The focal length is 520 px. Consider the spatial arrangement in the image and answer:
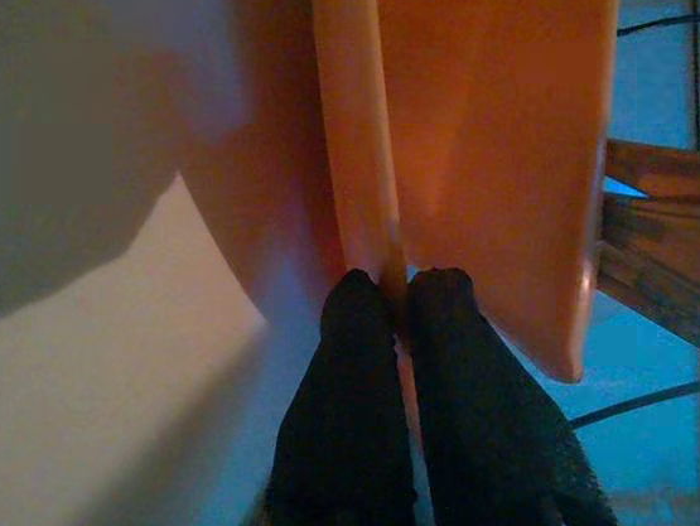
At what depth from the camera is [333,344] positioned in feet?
0.243

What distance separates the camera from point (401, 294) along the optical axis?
9.1 centimetres

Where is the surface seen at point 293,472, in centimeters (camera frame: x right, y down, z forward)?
(-0.7, 2.4, 5.9)

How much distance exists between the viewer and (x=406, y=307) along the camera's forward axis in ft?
0.292

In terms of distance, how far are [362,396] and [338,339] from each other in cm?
1.2

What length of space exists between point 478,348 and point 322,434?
24 millimetres

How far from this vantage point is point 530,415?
0.061m

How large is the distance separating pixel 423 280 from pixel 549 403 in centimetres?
2.9

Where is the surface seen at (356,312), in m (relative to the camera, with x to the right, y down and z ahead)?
(0.001, 0.008, 0.081)

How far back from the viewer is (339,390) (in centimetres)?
6.5

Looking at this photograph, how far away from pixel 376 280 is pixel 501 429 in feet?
0.131

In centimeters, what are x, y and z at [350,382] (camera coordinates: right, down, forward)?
(0.0, 1.6, 6.6)

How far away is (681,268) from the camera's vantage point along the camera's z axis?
0.131m

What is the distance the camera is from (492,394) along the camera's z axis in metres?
0.063

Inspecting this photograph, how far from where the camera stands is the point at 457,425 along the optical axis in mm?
61

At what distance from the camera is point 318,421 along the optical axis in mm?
62
